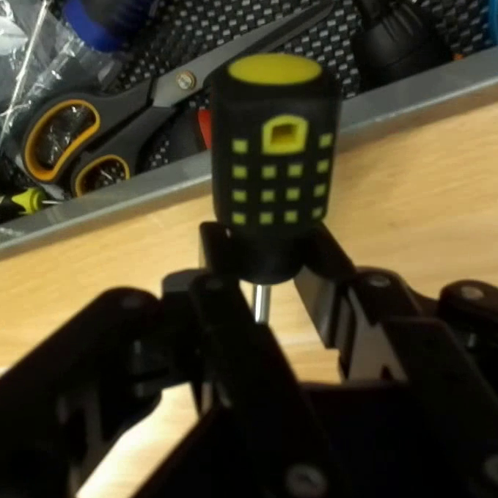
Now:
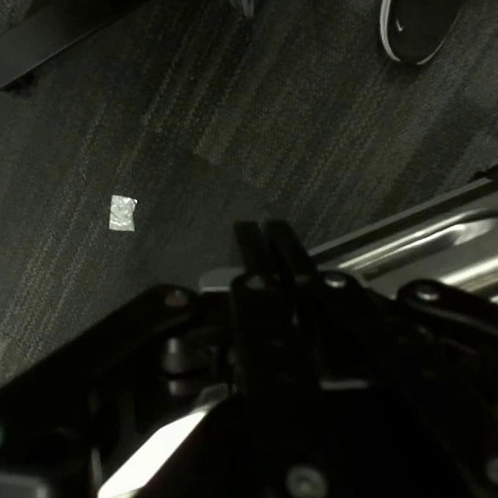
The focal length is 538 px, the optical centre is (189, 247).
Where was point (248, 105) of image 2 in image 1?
out of view
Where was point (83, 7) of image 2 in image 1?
out of view
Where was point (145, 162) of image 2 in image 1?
out of view
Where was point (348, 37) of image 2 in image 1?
out of view
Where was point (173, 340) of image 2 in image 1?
on the gripper
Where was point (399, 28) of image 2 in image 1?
out of view
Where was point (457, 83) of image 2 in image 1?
out of view
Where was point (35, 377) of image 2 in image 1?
on the gripper
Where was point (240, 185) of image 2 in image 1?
out of view
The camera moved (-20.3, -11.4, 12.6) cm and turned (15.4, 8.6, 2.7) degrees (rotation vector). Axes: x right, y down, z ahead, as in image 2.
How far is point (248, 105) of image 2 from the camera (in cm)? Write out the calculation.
In image 1: out of view, so can't triangulate
Depth ≈ 82.7 cm
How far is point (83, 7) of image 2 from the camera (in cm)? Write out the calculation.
In image 1: out of view, so can't triangulate
Depth ≈ 77.5 cm
